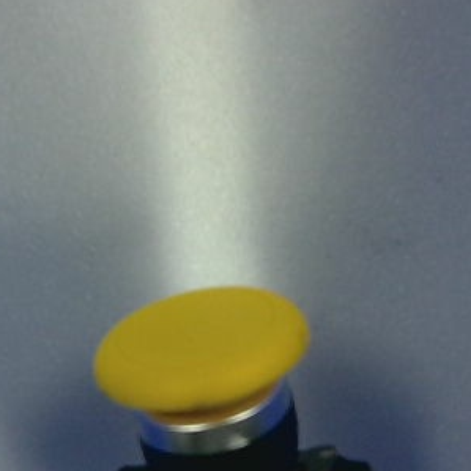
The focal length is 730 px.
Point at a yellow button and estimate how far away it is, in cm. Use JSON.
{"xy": [196, 352], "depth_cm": 13.9}
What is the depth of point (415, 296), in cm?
17.5
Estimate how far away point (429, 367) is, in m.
0.179
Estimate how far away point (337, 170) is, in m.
0.167
